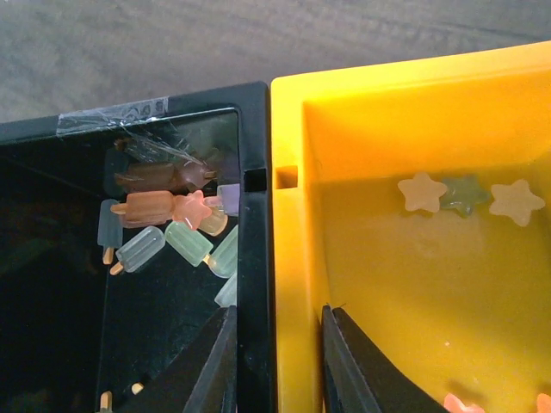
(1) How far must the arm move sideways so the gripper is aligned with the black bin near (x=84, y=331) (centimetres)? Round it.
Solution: 9 centimetres to the left
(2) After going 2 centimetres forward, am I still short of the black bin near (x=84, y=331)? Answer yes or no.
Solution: Yes
